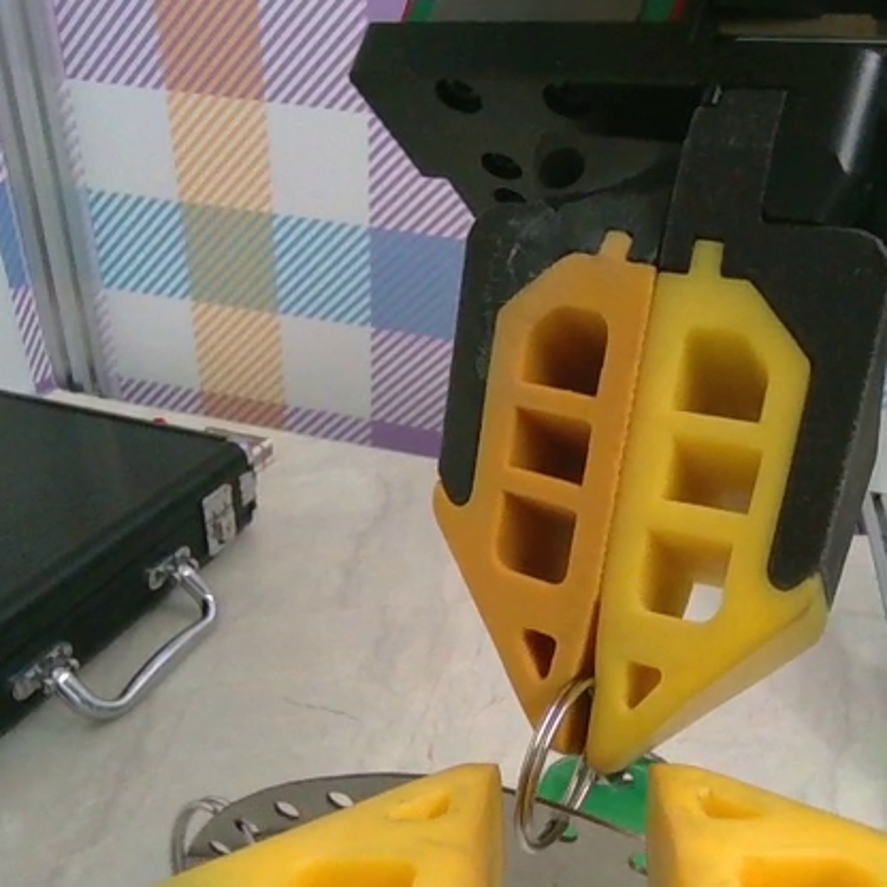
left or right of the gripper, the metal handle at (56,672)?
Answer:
left
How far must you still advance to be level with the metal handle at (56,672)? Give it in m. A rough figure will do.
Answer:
0.25
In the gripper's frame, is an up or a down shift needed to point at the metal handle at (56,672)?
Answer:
down
